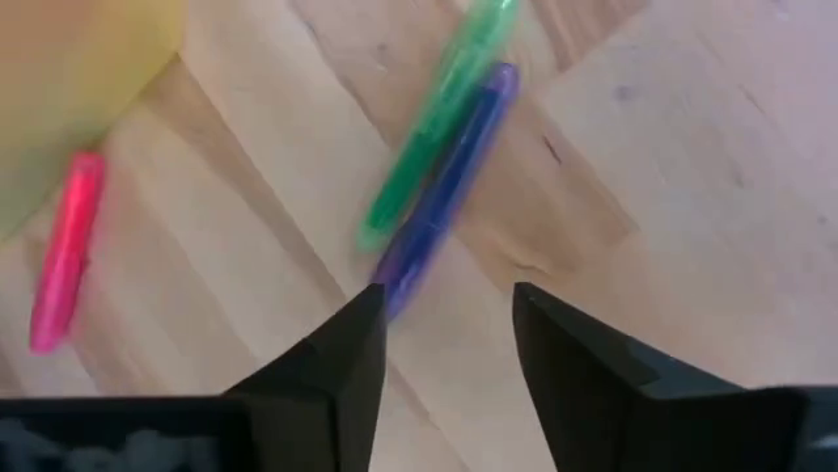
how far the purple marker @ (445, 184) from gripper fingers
Distance from the fingertips to the purple marker @ (445, 184): 40 millimeters.
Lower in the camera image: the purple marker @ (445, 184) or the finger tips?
In the camera image, the finger tips appear lower than the purple marker @ (445, 184).
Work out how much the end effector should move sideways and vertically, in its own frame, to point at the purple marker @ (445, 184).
The alignment correction needed for the purple marker @ (445, 184) in the tool frame is 1 millimeter left and 24 millimeters up.
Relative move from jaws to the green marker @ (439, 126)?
To touch the green marker @ (439, 126), the robot must shift its gripper 3 millimeters left, 40 millimeters up and 39 millimeters forward.
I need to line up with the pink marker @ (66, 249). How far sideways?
Compared with the fingertips, the pink marker @ (66, 249) sits off to the side by 153 millimeters left.
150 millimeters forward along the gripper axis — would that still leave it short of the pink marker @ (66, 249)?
No.
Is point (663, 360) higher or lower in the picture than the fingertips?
Point (663, 360) is lower in the picture.
